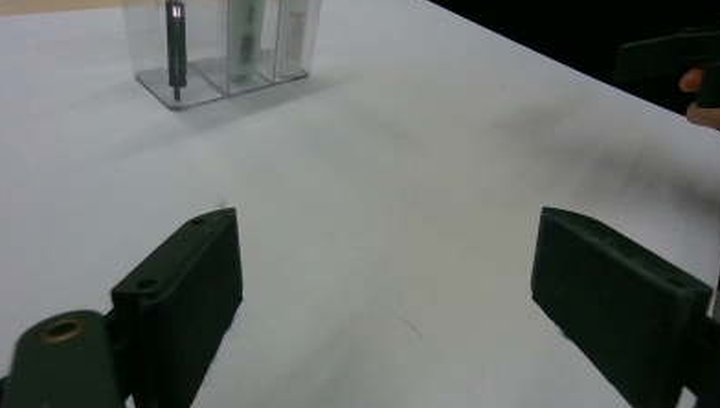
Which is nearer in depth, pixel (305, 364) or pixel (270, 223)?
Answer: pixel (305, 364)
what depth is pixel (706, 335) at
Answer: around 2.6 inches
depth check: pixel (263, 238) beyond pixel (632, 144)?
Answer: nope
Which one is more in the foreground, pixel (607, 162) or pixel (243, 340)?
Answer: pixel (243, 340)
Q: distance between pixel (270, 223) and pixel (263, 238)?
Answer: around 0.5 inches
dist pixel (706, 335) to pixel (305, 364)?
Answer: around 5.2 inches
